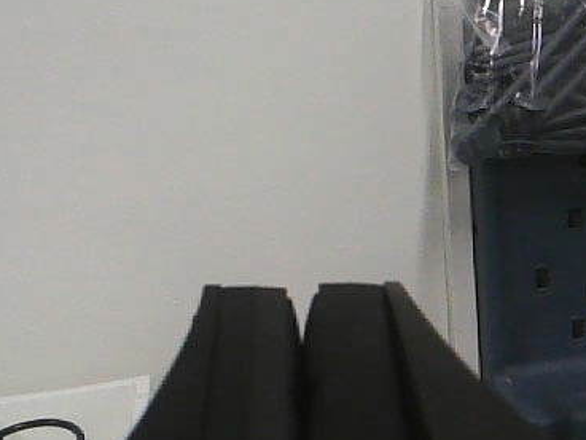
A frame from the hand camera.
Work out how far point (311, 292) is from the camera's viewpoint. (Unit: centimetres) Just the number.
79.3
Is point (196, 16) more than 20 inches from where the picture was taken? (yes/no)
yes
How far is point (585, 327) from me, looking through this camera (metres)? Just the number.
0.787
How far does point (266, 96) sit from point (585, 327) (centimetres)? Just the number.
38.6
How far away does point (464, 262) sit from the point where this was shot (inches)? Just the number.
30.5
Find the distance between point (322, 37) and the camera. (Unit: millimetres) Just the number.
714
